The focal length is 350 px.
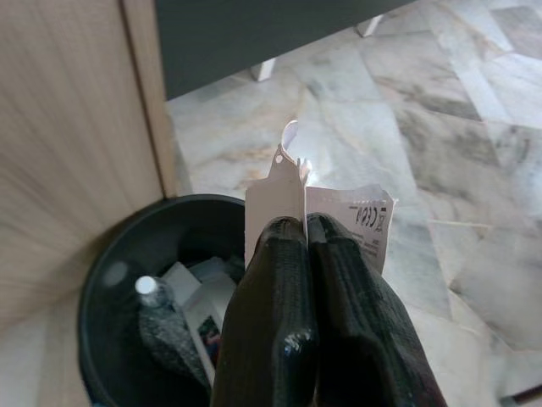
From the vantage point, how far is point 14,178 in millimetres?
234

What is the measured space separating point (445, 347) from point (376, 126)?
58.3 centimetres

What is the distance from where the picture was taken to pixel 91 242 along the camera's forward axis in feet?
1.367

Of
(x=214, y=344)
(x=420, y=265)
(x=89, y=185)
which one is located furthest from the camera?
(x=420, y=265)

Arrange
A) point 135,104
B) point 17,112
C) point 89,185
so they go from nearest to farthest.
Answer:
point 17,112 < point 135,104 < point 89,185

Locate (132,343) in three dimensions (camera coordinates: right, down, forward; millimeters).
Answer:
(-205, 205, 498)

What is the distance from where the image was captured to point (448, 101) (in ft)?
3.478

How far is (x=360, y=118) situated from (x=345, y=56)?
21.3cm

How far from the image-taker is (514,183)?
1011 mm

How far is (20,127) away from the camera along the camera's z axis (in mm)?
201

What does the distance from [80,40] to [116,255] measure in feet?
1.062

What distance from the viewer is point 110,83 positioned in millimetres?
215

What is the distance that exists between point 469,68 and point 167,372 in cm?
124.5

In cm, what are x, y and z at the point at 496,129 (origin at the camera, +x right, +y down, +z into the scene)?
(70.3, -23.2, 106.9)

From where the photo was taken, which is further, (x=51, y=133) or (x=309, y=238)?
(x=51, y=133)

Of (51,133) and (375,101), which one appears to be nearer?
(51,133)

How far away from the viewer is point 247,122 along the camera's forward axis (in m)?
0.877

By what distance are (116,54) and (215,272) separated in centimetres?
50.4

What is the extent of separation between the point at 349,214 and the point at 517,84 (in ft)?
4.539

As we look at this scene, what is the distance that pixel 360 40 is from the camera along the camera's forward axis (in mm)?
1057

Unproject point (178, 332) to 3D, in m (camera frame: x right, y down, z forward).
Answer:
(-0.158, 0.215, 0.569)

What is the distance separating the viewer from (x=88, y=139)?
0.247 metres
